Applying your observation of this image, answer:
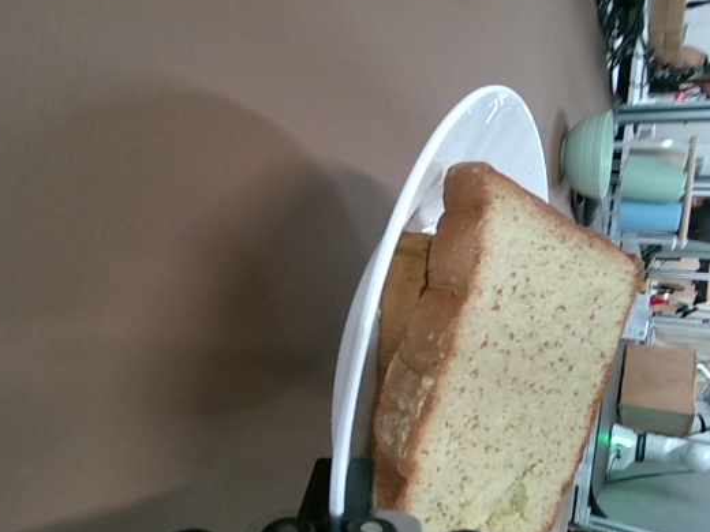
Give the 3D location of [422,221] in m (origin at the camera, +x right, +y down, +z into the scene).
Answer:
(0.024, -0.015, 0.186)

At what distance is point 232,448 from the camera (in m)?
0.20

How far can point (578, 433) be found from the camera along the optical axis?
0.20m

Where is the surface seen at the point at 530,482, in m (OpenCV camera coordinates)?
(0.065, 0.080, 0.189)

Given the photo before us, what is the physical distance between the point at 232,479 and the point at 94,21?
15.7 cm

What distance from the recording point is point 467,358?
0.528ft

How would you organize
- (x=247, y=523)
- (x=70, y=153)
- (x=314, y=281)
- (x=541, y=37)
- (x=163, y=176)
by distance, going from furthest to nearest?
(x=541, y=37)
(x=314, y=281)
(x=247, y=523)
(x=163, y=176)
(x=70, y=153)

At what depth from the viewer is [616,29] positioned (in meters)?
1.08

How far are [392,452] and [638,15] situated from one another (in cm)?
129.2

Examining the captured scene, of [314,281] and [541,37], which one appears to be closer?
[314,281]

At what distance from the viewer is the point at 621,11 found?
1082 millimetres

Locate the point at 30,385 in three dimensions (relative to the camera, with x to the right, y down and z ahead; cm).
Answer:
(-8.2, 3.1, 13.6)

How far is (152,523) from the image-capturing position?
0.17m

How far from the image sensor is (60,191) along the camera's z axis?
0.14 meters

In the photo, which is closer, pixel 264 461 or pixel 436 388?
pixel 436 388

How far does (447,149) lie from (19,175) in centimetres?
12.1

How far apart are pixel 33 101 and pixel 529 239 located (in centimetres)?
14.4

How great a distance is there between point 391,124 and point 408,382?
17.4cm

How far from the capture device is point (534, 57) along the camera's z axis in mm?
555

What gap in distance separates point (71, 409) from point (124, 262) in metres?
0.04

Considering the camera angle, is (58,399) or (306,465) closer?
(58,399)

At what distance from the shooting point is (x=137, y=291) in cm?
16.1

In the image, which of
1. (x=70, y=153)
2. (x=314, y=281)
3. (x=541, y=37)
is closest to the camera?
(x=70, y=153)
